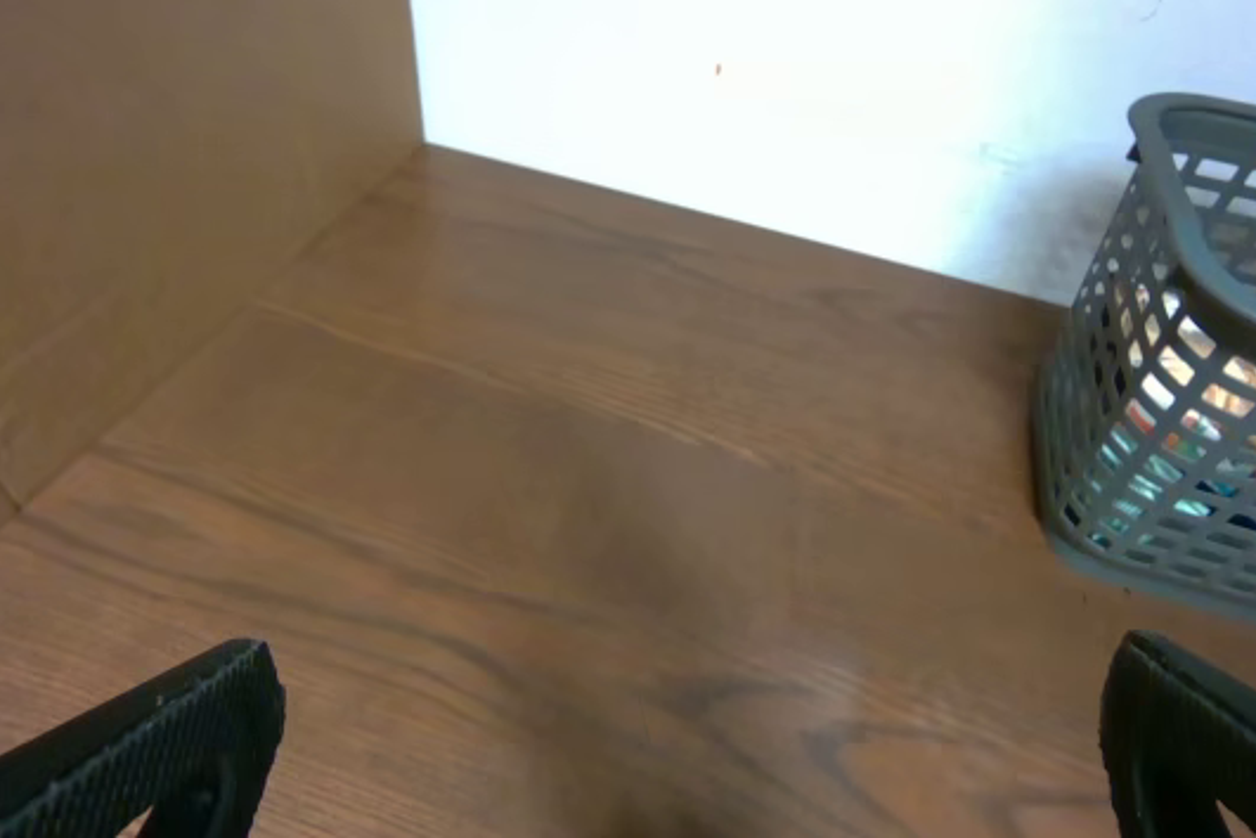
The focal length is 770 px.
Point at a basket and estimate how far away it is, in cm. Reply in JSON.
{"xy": [1214, 398], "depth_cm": 46.6}
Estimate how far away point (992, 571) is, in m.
0.595
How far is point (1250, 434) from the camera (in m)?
0.446
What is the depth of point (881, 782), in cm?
48.0
